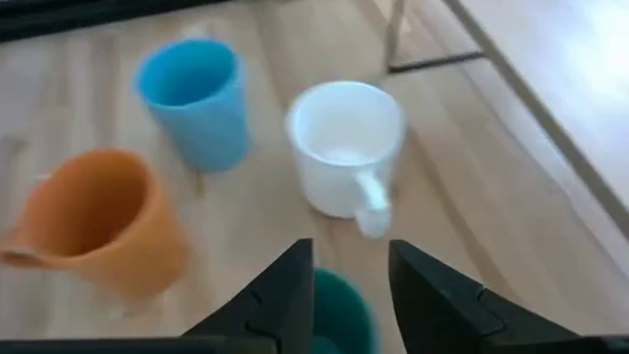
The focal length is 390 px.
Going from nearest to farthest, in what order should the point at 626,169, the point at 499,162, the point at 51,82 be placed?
1. the point at 626,169
2. the point at 499,162
3. the point at 51,82

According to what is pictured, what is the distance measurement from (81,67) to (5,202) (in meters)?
0.196

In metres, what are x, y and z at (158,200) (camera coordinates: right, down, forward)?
(-0.103, 0.015, 0.257)

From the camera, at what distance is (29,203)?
0.826ft

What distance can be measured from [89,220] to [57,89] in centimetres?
25.1

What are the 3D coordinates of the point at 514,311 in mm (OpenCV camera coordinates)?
(35, 24, 66)

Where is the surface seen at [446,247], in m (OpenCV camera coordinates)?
(0.113, 0.060, 0.322)

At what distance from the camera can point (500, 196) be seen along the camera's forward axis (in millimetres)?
349

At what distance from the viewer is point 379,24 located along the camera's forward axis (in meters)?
0.509

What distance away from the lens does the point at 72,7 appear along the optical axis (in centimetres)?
53.1

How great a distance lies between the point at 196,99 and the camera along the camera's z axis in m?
0.379

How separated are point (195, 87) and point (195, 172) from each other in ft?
0.268

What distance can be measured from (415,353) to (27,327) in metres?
0.337

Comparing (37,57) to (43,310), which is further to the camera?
(37,57)

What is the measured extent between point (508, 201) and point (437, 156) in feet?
0.256

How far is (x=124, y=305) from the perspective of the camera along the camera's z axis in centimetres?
30.6

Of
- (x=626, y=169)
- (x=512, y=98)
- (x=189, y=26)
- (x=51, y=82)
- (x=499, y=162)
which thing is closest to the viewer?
(x=626, y=169)

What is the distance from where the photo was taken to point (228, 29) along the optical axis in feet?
1.690

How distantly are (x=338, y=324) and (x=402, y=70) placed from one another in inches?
12.68

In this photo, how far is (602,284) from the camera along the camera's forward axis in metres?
0.298

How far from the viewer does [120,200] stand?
0.986ft

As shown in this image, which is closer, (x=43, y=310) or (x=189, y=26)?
(x=43, y=310)

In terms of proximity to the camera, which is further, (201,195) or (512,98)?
(512,98)
